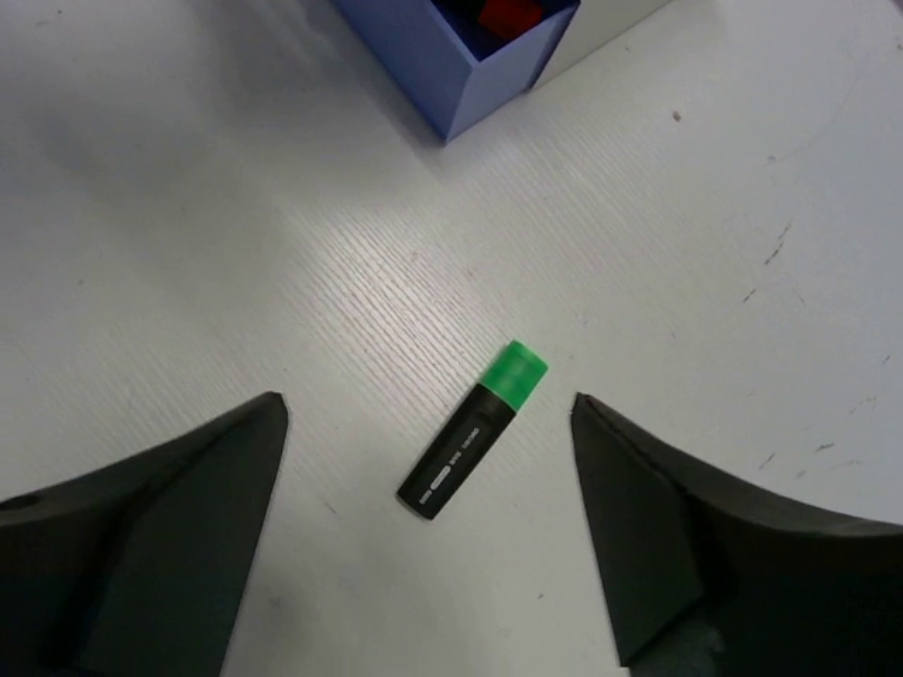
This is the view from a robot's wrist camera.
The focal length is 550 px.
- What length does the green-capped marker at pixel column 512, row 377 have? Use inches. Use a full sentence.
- The true length of the green-capped marker at pixel column 512, row 377, not its pixel size, is 4.1 in.
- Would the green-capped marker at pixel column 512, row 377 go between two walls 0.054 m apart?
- yes
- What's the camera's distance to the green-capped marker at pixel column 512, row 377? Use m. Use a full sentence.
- From the lens, the green-capped marker at pixel column 512, row 377 is about 0.299 m away.
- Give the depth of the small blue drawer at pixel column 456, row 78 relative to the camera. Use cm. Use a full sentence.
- In this image, the depth of the small blue drawer at pixel column 456, row 78 is roughly 27.1 cm.
